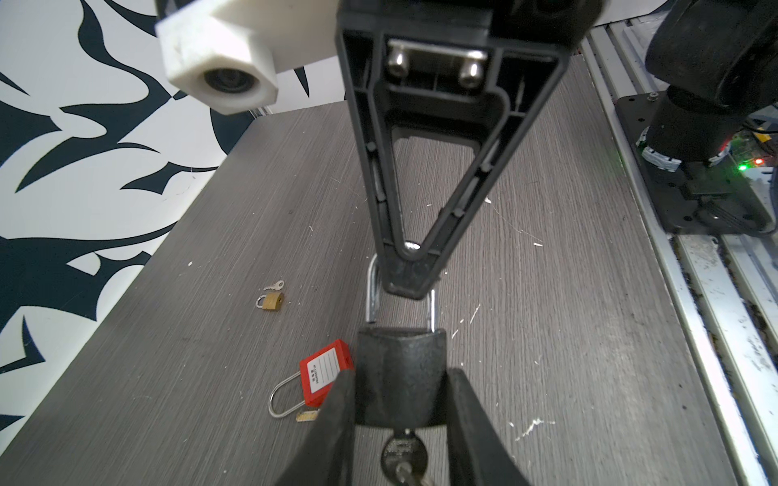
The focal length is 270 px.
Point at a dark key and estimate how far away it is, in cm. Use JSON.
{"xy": [403, 452], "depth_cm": 8.8}
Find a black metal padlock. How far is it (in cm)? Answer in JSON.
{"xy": [399, 362], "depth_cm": 9.0}
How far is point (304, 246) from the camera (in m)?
0.385
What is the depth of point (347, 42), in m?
0.080
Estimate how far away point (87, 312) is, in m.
0.434
